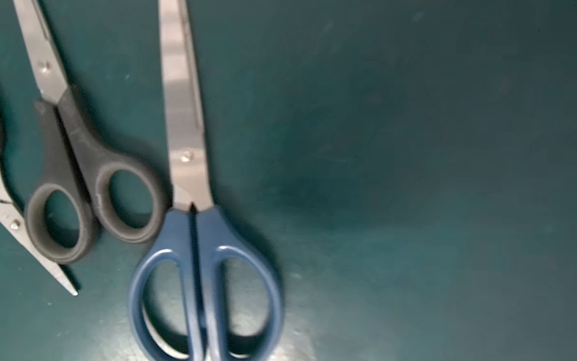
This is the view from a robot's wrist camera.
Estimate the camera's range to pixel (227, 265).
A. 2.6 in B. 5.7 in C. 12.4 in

B.

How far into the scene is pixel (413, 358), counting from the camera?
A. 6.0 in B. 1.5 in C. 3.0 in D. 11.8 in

A.

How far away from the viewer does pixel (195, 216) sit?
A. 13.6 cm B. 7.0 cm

A.

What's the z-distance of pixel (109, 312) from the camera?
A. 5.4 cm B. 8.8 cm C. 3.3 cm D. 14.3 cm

D.

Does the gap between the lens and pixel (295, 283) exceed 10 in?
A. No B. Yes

A.

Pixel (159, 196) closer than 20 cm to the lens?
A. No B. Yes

B.

